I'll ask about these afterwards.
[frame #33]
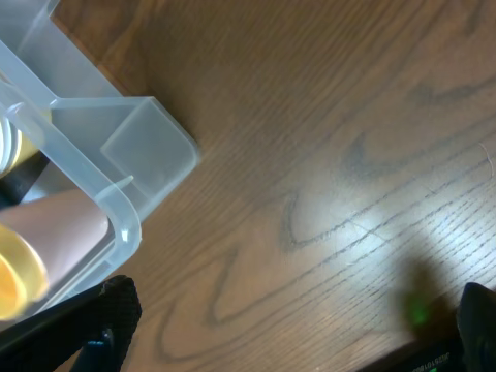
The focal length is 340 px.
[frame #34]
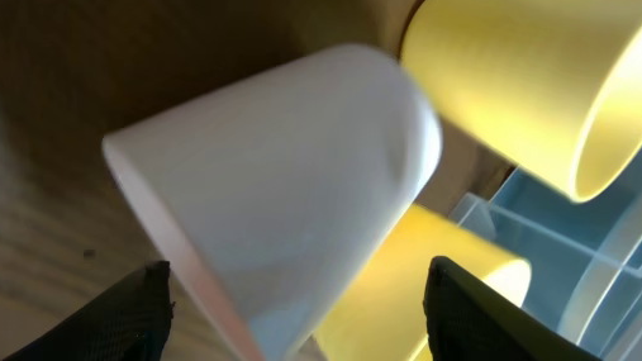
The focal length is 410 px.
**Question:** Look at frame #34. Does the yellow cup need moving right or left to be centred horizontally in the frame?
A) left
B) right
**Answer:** A) left

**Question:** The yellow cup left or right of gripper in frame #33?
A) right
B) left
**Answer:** B) left

